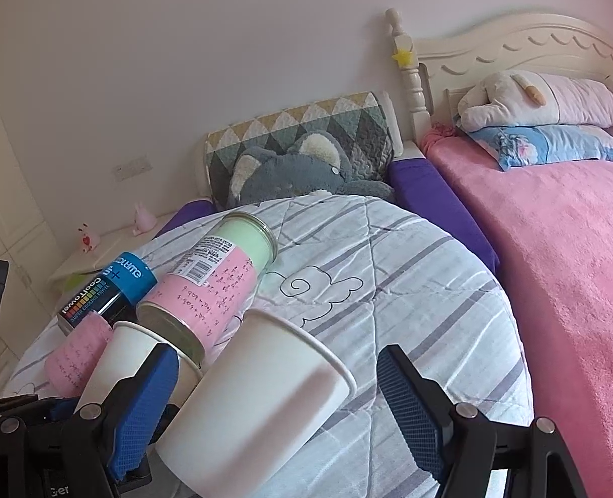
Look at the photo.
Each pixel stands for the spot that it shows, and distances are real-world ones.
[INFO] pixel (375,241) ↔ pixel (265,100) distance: 1.031 m
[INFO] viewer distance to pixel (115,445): 0.055 m
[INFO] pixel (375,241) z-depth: 0.311 m
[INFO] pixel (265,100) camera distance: 1.131 m
